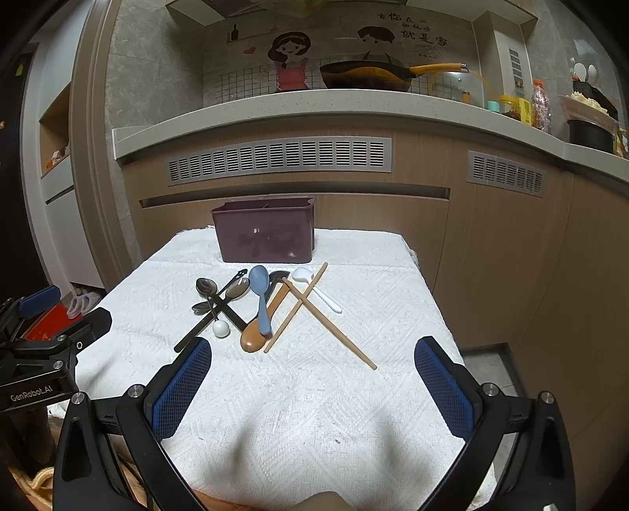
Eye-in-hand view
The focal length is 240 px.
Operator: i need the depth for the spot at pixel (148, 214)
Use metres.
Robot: 0.610
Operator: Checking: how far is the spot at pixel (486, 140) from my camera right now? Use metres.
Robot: 0.404
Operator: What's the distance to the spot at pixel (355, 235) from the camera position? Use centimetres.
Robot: 53.4
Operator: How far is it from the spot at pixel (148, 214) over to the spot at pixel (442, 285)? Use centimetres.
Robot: 89.0
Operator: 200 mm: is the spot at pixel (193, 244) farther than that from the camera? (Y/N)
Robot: Y.
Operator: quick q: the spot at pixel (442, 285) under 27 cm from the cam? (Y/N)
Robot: N.
